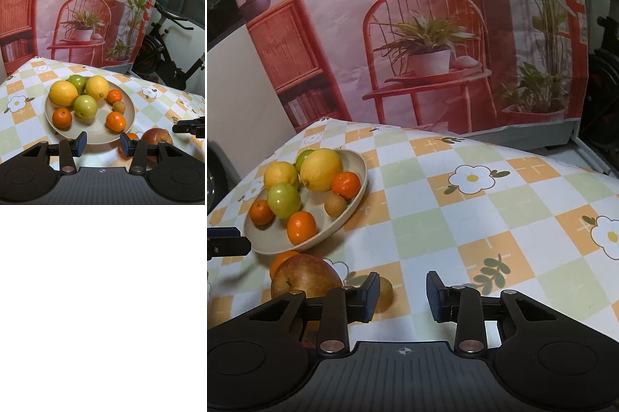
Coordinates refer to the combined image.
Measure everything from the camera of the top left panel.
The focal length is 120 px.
- Compute the depth of the apple near 155,137 in camera coordinates. Answer in cm. Format: JSON
- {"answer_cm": 18.1}
- What is the Euclidean distance between point 64,158 and the apple near 155,137? Answer in cm. Format: JSON
- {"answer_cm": 16.2}
- which is nearer, point 158,76 or point 190,135
Format: JSON
- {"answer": "point 190,135"}
- What is the distance between point 83,59 and point 118,63, measured point to point? Answer in cm. Format: JSON
- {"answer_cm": 43.2}
- Give me the direct distance from point 187,147 to point 99,86. Answer in cm. Format: JSON
- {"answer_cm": 27.8}
- distance from camera to point 83,59? Answer in cm. Format: JSON
- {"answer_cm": 85.0}
- I want to know how far point 187,147 is from the camera. Answer in cm. Format: JSON
- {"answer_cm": 23.7}
